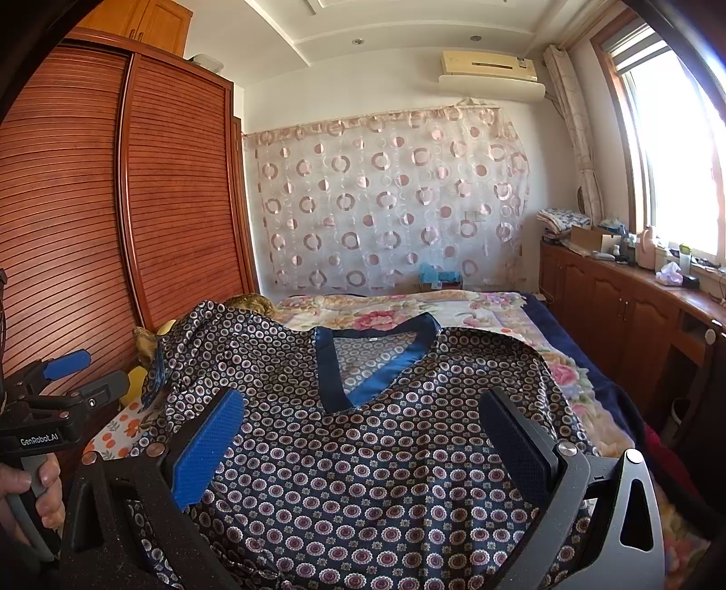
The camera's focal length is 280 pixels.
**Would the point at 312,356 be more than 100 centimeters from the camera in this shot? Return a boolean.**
False

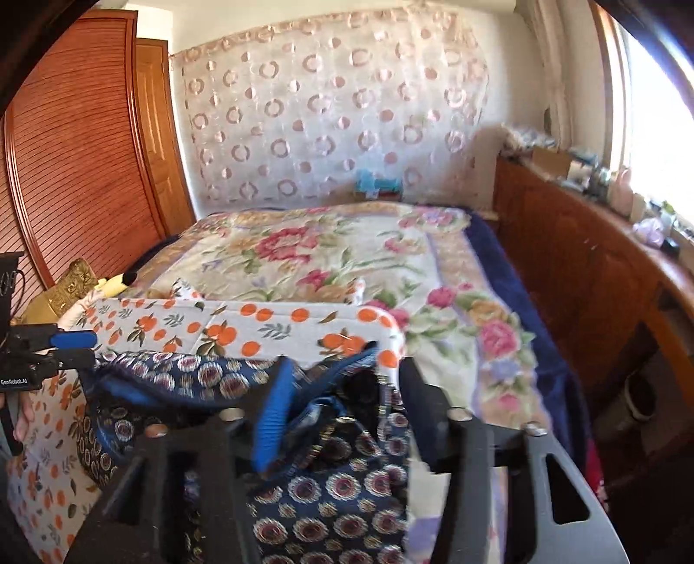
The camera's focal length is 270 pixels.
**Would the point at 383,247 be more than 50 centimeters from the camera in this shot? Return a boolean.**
True

